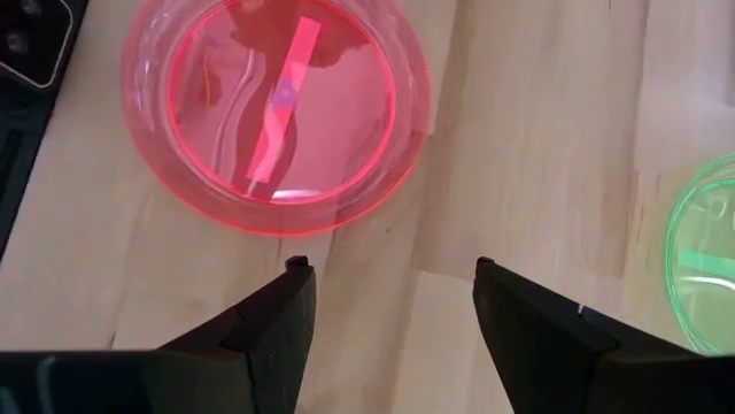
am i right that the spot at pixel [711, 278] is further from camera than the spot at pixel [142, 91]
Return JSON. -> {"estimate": true}
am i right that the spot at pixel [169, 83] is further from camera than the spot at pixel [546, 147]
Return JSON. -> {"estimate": false}
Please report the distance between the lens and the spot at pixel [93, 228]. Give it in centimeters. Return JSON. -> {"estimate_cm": 18.5}
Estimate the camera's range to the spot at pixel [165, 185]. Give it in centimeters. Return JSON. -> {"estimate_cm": 19.0}
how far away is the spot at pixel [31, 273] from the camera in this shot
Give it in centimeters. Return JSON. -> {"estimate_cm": 17.8}
